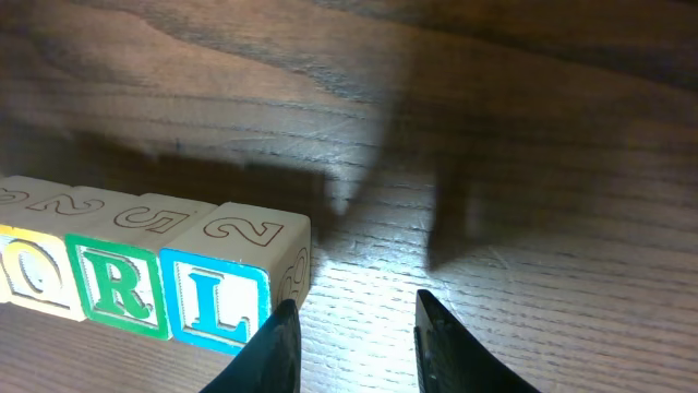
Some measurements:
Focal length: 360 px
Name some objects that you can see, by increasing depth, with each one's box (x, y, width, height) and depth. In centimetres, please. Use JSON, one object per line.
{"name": "wooden letter block", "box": [160, 203, 150, 152], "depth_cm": 8.6}
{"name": "wooden letter block", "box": [65, 194, 151, 146], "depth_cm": 9.3}
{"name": "wooden letter block", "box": [0, 176, 85, 145], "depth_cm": 10.1}

